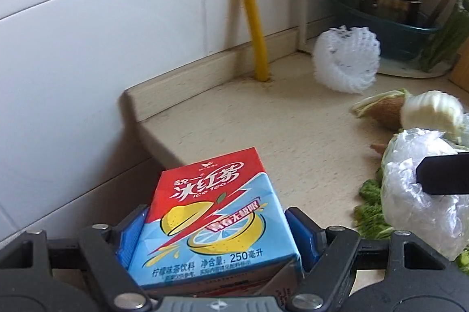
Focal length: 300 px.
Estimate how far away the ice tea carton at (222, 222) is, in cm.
11.8
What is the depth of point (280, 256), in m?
0.094
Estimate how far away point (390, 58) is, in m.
0.456
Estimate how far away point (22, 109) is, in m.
0.261
